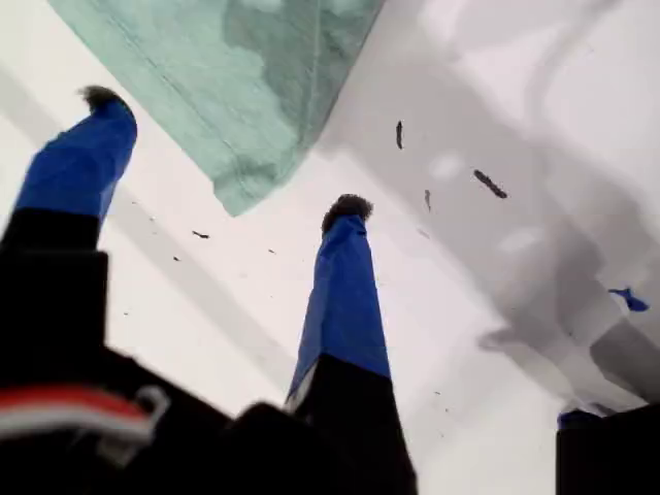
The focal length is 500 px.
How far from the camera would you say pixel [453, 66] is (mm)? Approx. 181 mm.
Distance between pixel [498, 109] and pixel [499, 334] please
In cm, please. Approx. 11.1 cm.
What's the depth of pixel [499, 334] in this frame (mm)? Approx. 243 mm.
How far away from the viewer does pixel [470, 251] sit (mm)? Approx. 222 mm.
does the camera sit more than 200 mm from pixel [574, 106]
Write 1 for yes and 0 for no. 0
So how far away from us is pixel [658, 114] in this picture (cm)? Approx. 16.3 cm.
